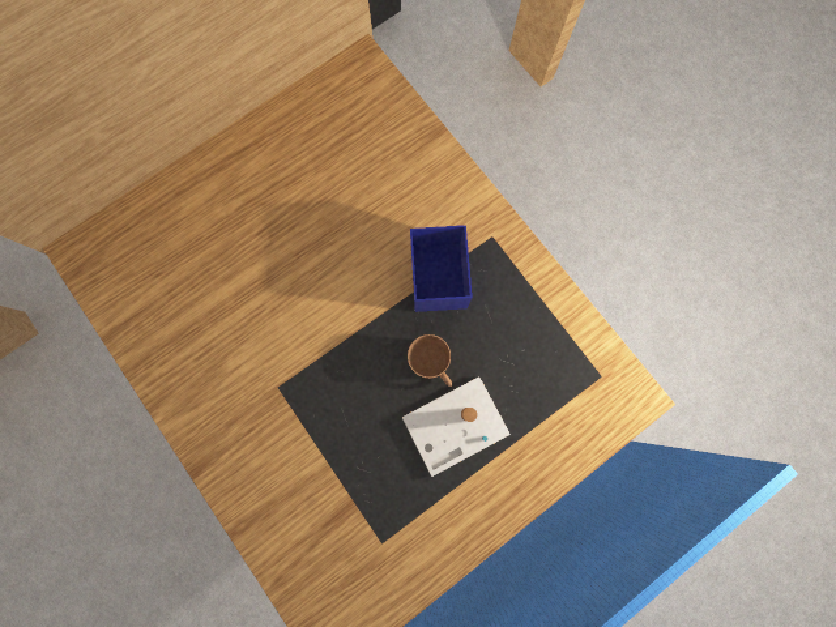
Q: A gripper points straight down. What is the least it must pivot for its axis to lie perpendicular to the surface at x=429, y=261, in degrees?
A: 0
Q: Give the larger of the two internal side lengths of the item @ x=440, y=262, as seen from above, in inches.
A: 6
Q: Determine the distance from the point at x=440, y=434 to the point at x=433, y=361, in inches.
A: 6
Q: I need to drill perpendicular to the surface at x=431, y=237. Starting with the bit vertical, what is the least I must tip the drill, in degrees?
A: 90
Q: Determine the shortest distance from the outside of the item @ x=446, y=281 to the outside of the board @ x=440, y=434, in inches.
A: 6
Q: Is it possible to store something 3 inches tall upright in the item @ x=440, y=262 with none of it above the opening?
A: yes
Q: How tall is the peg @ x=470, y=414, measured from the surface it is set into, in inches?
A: 2
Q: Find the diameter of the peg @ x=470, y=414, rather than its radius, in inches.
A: 1
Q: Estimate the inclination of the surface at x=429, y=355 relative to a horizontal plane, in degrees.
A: 0
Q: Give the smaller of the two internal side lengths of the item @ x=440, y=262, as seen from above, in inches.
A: 4
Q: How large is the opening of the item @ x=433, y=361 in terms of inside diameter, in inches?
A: 3
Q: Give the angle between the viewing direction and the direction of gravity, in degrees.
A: 10
